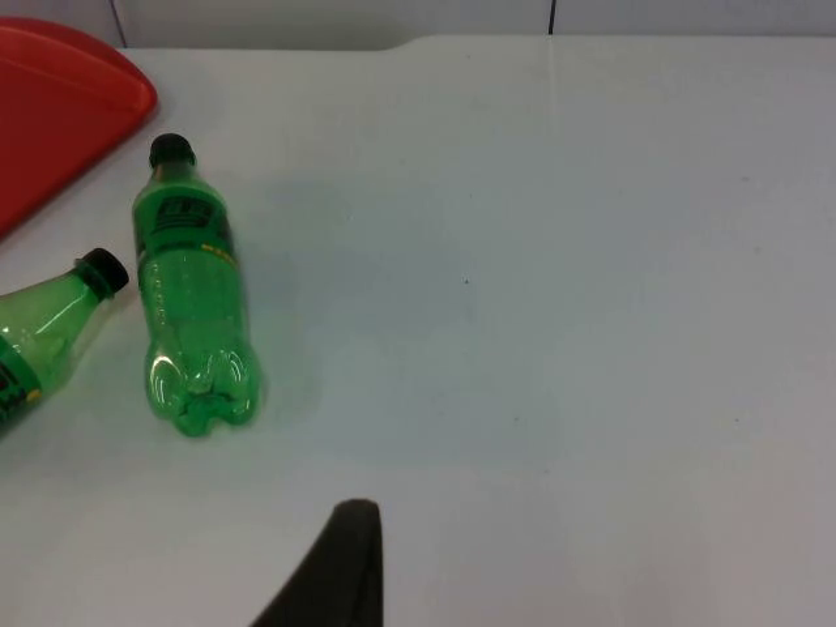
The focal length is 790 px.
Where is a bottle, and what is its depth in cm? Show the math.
Pixel: (201, 366)
Edge pixels: (142, 292), (238, 274)
Span in pixels = sqrt((238 - 142)**2 + (292 - 274)**2) = 98 px
Real span ~ 5.5 cm
Depth = focal length * real span / span in pixels = 790 * 5.5 / 98 = 44.3 cm
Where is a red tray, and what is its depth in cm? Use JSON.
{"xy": [73, 97], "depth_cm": 66.5}
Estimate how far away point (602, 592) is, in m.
0.393
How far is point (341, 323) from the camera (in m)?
0.508
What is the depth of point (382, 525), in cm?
41.7
